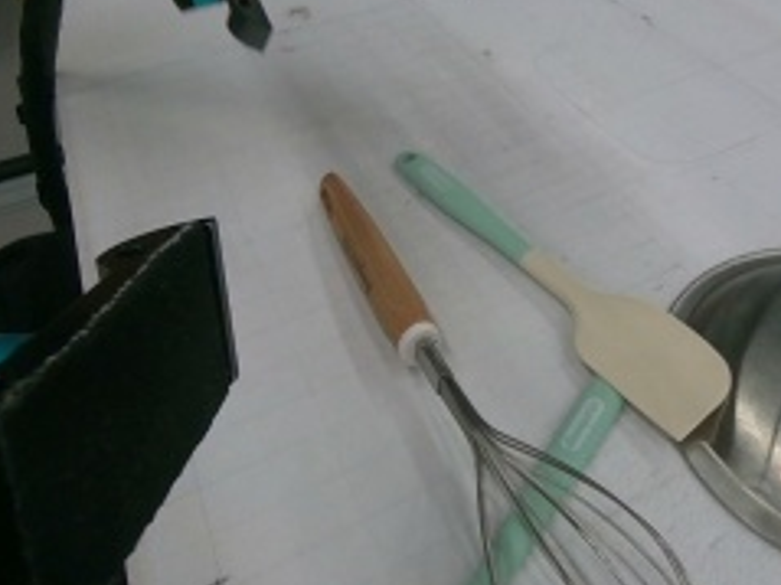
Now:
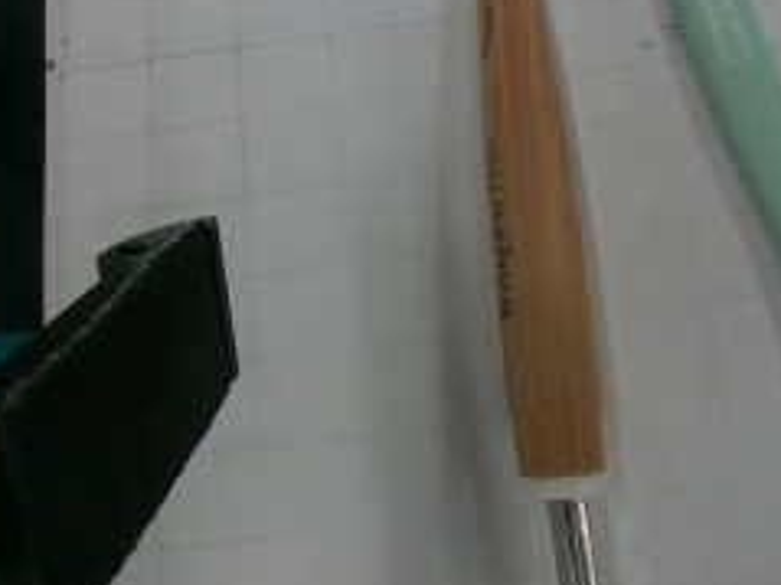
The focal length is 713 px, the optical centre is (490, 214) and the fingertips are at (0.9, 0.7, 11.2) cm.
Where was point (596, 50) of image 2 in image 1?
[385, 210]
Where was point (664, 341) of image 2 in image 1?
[457, 301]
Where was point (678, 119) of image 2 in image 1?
[432, 222]
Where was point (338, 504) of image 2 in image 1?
[307, 426]
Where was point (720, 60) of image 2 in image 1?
[440, 192]
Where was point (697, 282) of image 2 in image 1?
[464, 275]
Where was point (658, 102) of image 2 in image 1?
[421, 220]
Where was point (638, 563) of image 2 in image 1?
[481, 391]
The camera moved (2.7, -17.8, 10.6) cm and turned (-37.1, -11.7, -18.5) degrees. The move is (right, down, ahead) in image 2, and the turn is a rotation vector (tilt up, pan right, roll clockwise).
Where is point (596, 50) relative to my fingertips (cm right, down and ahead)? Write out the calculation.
Match in image 1: (385, 210)
Lens distortion: small
With the camera's turn undone = (385, 210) rotated by (37.1, 11.7, 18.5) degrees = (625, -340)
Parallax in y = -340 - 50 = -390 px
Pixels from centre = -340 - 214 = -554 px
Depth = (focal length * move down - pixels from centre * move ahead) / parallax = (713 * (-17.8) - (-554) * 10.6) / (-390) = (-12691.4 - (-5872.4)) / (-390) = -6819 / (-390) = 17.5 cm
Right of the camera = (x - centre x) * depth / focal length = (596 - 490) * 17.5 / 713 = 2.6 cm
Down from the camera = (y - centre y) * depth / focal length = (50 - 214) * 17.5 / 713 = -4.0 cm
From the fingertips = (right, down, depth) - fingertips = (2.6, -4.0, 17.5) - (0.9, 0.7, 11.2) = (1.7, -4.7, 6.3) cm
Between the fingers? no
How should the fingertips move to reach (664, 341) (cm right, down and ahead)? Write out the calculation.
Match in image 1: (457, 301)
Lens distortion: small
With the camera's turn undone = (457, 301) rotated by (37.1, 11.7, 18.5) degrees = (668, -185)
Parallax in y = -185 - 341 = -526 px
Pixels from centre = -185 - 214 = -399 px
Depth = (focal length * move down - pixels from centre * move ahead) / parallax = (713 * (-17.8) - (-399) * 10.6) / (-526) = (-12691.4 - (-4229.4)) / (-526) = -8462 / (-526) = 16.1 cm
Right of the camera = (x - centre x) * depth / focal length = (664 - 490) * 16.1 / 713 = 3.9 cm
Down from the camera = (y - centre y) * depth / focal length = (341 - 214) * 16.1 / 713 = 2.9 cm
From the fingertips = (right, down, depth) - fingertips = (3.9, 2.9, 16.1) - (0.9, 0.7, 11.2) = (3.0, 2.2, 4.9) cm
Between the fingers? no
